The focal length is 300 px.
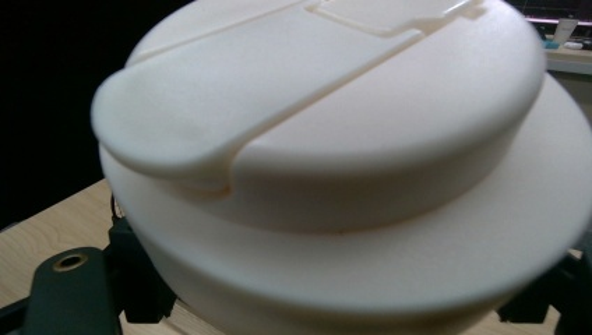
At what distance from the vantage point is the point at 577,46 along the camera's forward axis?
1.20 m

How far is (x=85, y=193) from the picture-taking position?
1.810 ft

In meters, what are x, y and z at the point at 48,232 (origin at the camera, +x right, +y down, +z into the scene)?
(-0.385, 0.100, 0.469)

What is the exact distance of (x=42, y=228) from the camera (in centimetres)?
47.7

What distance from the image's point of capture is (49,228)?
0.48 m

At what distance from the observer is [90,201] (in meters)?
0.53

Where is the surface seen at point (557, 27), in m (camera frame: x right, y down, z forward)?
(1.065, -0.572, 1.220)

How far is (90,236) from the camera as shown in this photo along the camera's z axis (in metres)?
0.46

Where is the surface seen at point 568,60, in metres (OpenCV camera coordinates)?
(1.033, -0.406, 1.135)

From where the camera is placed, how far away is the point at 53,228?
0.48 meters

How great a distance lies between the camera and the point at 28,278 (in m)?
0.40

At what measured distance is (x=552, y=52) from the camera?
3.905 ft

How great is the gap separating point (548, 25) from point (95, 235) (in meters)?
1.71
